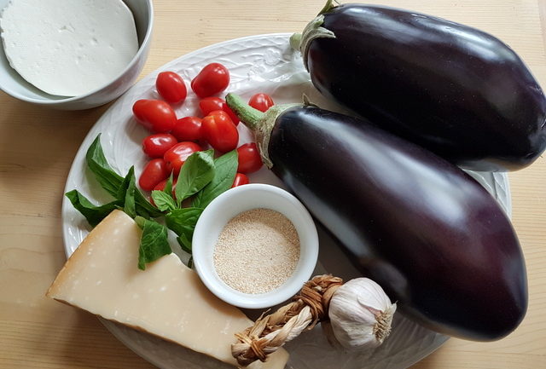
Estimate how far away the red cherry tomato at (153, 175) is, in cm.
31.2
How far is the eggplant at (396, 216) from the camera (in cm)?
24.9
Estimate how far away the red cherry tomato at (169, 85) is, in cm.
32.7
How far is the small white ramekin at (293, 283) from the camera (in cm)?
27.7
